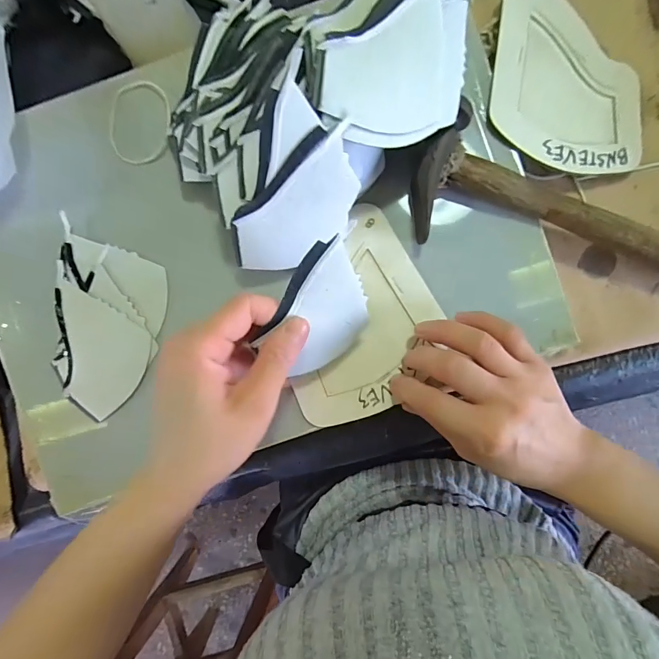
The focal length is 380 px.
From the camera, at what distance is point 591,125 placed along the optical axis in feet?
0.91

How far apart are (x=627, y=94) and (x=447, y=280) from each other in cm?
19.4

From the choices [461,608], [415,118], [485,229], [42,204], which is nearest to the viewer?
[461,608]

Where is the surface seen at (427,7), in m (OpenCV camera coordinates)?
(0.057, -0.179, 0.229)

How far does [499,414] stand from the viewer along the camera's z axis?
20.2 cm

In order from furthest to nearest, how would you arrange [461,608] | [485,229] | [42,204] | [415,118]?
[42,204]
[485,229]
[415,118]
[461,608]

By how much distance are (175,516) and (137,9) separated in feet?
1.07

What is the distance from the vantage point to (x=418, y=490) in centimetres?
34.3

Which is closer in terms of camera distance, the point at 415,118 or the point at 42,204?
the point at 415,118

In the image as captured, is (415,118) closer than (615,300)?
Yes

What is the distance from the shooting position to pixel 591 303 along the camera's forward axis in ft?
0.91

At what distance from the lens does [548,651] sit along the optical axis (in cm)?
14.1

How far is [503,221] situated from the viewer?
27.1cm

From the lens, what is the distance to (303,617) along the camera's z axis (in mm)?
175

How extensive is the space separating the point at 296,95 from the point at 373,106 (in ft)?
0.15

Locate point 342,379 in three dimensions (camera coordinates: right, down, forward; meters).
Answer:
(0.011, 0.038, 0.270)

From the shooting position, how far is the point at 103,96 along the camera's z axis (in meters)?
0.30

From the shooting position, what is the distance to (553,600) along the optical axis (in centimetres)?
15.7

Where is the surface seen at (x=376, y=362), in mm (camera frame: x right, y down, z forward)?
(35, 26, 269)

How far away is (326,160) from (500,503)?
33.4cm

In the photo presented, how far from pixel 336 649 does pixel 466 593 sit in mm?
68

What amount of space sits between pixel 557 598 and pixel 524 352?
133mm
